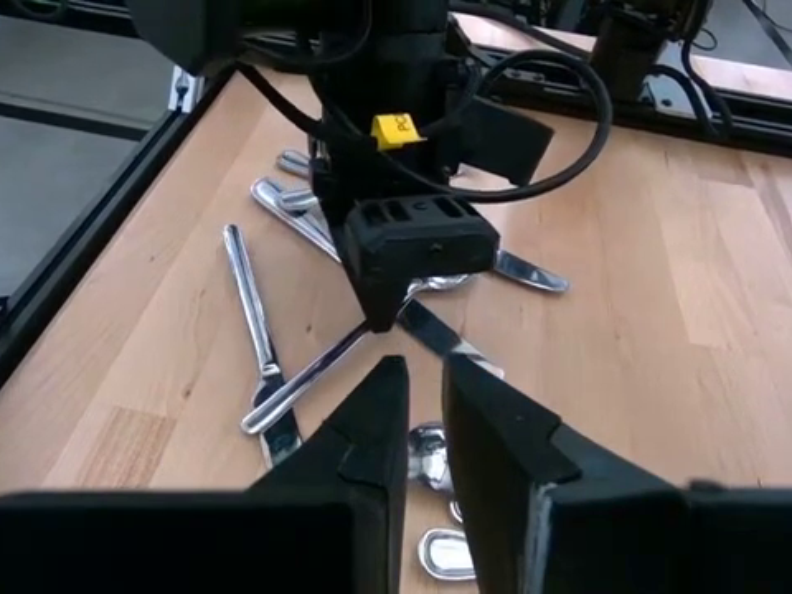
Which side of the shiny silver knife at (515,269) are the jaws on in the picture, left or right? Left.
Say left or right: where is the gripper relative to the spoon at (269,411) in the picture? Right.
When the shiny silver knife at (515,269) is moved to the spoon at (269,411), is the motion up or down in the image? Down.
